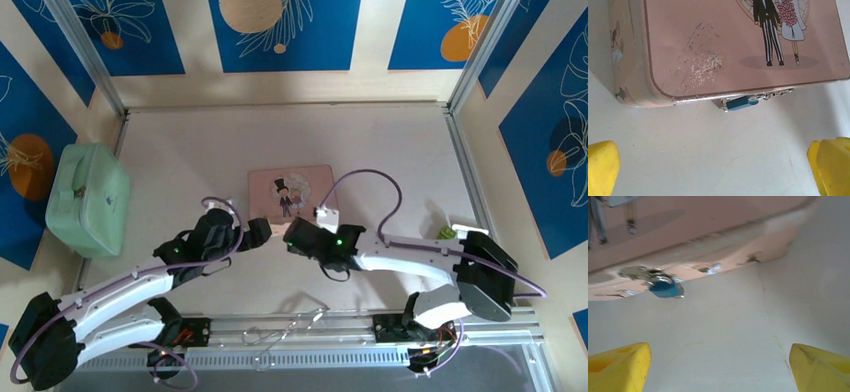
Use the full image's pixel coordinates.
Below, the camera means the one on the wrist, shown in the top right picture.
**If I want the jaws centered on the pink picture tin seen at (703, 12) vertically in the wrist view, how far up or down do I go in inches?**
2in up

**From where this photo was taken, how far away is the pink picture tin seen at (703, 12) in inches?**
around 6in

